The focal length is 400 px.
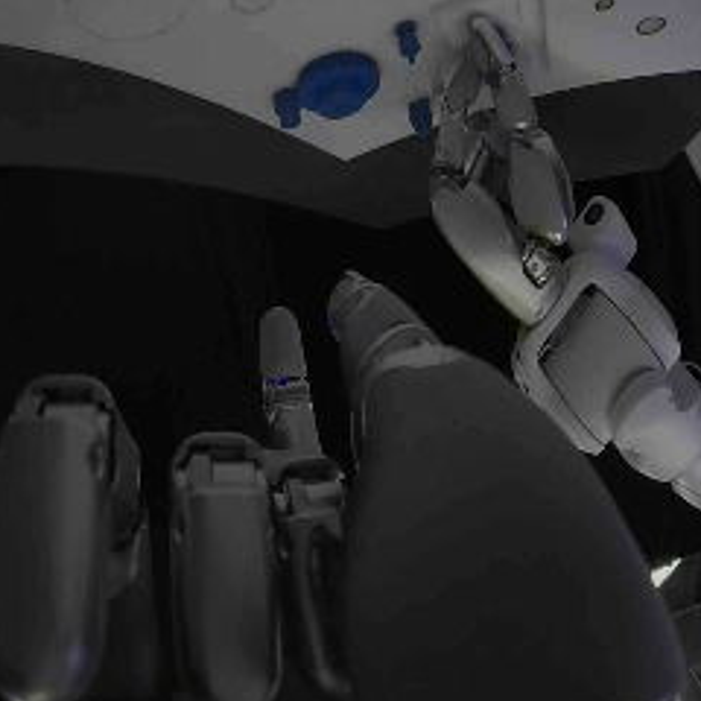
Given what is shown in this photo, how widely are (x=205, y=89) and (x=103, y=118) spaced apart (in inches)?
3.08

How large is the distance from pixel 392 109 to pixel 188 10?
0.210 m

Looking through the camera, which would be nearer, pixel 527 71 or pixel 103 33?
pixel 103 33

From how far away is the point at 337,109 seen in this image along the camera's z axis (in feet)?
0.918

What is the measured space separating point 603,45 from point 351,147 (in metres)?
0.261

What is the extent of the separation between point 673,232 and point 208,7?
1379 mm

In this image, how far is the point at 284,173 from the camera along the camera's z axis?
45.5cm

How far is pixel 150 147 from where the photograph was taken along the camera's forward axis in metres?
0.305

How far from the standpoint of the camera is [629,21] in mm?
197

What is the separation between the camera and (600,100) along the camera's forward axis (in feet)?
1.095

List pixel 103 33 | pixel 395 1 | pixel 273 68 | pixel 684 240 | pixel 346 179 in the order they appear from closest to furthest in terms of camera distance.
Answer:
pixel 103 33 < pixel 395 1 < pixel 273 68 < pixel 346 179 < pixel 684 240

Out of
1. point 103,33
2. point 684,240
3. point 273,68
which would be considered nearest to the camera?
point 103,33

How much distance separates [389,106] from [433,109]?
0.041m

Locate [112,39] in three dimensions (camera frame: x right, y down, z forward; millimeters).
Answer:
(-132, -141, 173)

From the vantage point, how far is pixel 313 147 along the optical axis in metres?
0.399

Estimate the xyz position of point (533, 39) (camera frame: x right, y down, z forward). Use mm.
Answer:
(127, -185, 235)

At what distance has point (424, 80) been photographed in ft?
0.977

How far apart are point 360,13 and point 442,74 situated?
10.2 cm

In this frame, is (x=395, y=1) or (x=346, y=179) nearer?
(x=395, y=1)

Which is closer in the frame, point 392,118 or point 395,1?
point 395,1

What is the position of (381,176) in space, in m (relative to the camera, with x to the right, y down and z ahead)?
(0.042, -0.198, 0.536)

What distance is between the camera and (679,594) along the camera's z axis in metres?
1.819

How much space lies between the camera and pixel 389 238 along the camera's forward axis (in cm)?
101.9
